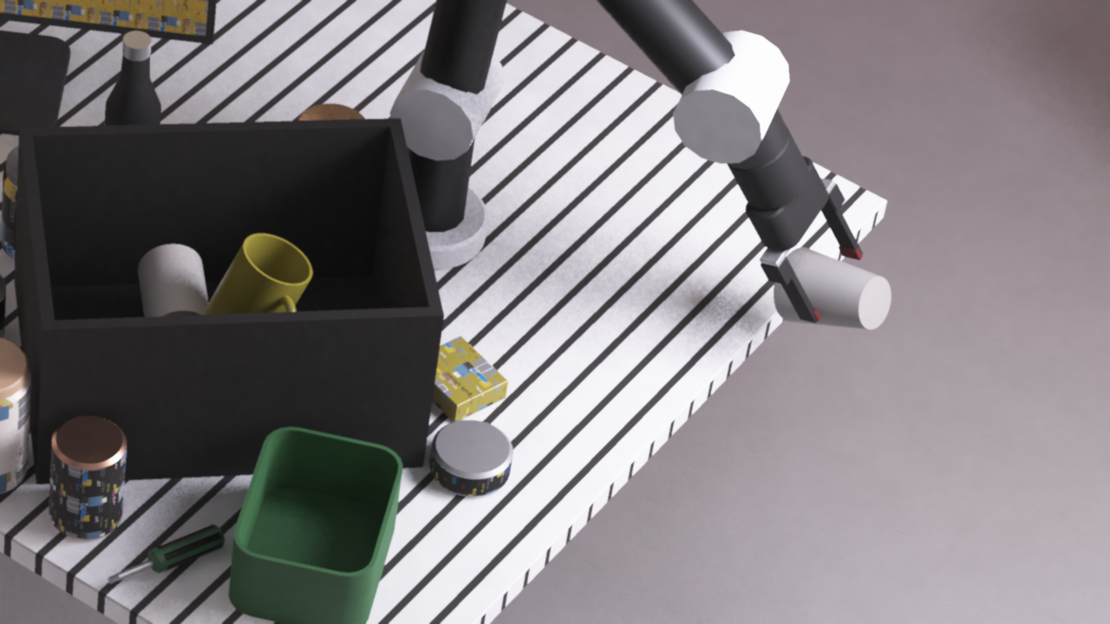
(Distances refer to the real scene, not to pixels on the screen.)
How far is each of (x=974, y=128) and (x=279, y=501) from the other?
1818 mm

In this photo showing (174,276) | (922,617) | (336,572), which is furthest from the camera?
(922,617)

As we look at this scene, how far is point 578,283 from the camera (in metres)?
4.234

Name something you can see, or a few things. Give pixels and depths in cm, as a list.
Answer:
- cup (835,292): 409.3 cm
- can (471,458): 397.2 cm

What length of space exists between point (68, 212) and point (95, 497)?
14.65 inches

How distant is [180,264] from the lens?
13.227 ft

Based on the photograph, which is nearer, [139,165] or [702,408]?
[139,165]

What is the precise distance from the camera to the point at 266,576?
3783mm

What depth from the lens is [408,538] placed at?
392.8 cm

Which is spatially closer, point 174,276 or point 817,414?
point 174,276

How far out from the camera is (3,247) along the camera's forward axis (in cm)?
415.5

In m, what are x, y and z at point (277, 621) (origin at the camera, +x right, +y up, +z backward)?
(-0.275, -0.308, -3.824)

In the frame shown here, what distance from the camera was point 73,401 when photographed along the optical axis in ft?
12.619

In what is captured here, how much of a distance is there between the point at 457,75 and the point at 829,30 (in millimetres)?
1618

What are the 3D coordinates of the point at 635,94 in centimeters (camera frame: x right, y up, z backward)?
(9.3, 25.3, -447.8)

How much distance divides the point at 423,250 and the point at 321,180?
0.717ft

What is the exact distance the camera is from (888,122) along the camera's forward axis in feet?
17.890

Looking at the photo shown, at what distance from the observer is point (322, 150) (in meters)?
4.057
